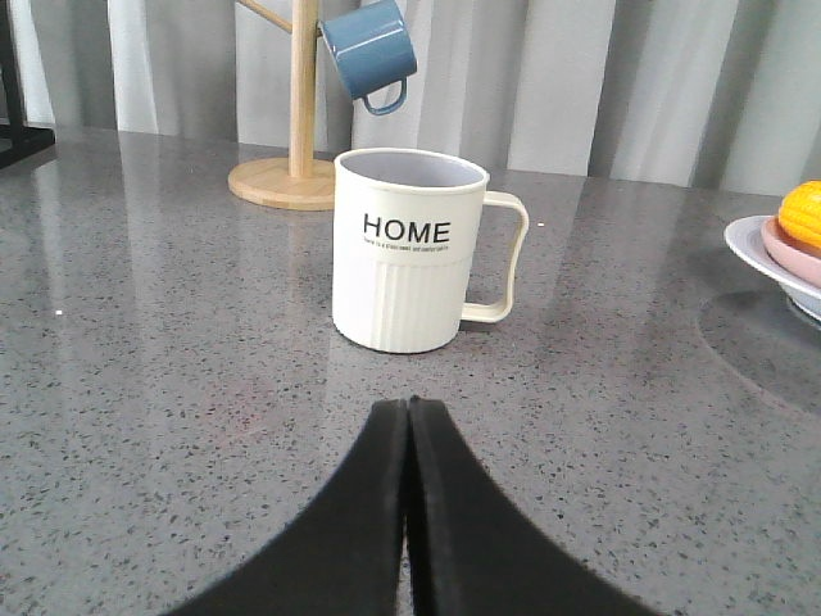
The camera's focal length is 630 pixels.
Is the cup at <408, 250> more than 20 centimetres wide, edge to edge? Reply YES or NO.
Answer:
NO.
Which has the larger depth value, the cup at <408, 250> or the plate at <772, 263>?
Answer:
plate
